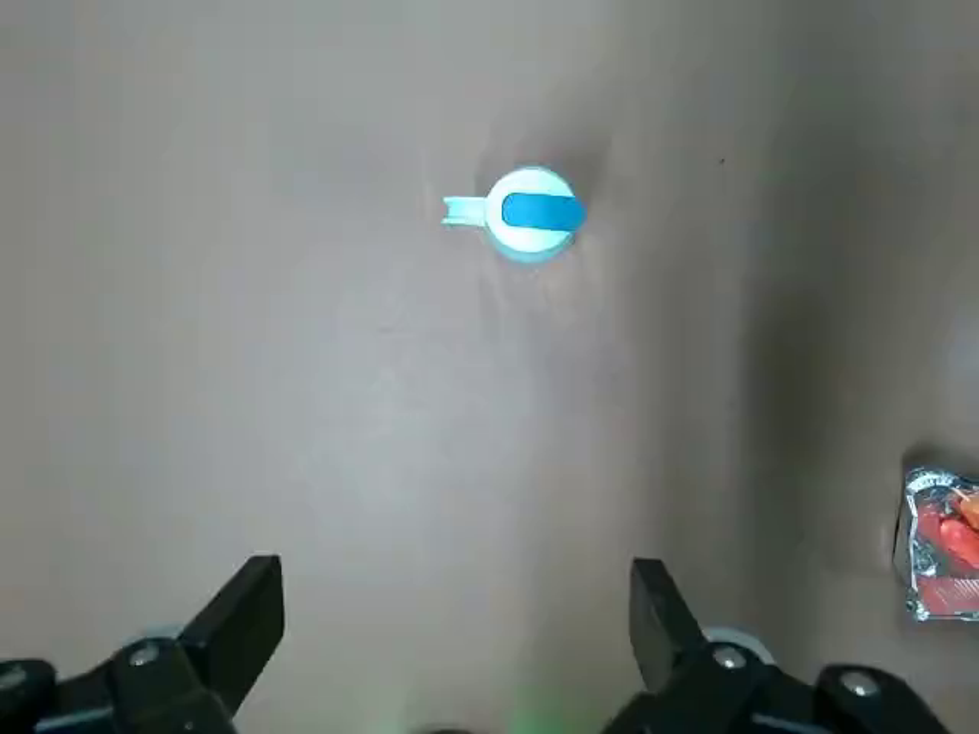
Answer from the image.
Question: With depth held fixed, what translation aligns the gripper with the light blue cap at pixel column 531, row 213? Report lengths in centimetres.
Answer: 3.0 cm right, 12.6 cm up

